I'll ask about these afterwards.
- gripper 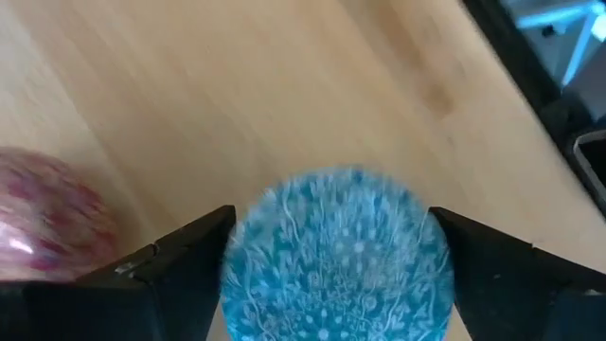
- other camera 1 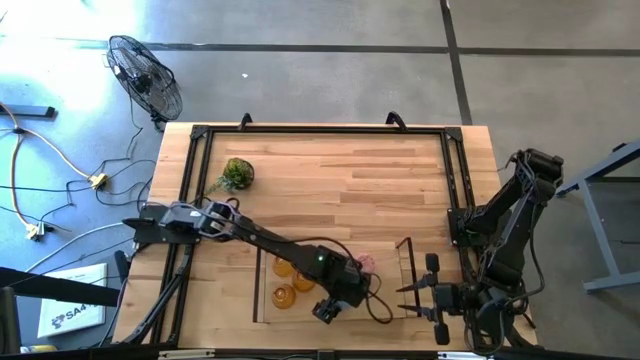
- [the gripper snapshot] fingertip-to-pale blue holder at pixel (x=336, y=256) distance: 3.0 centimetres
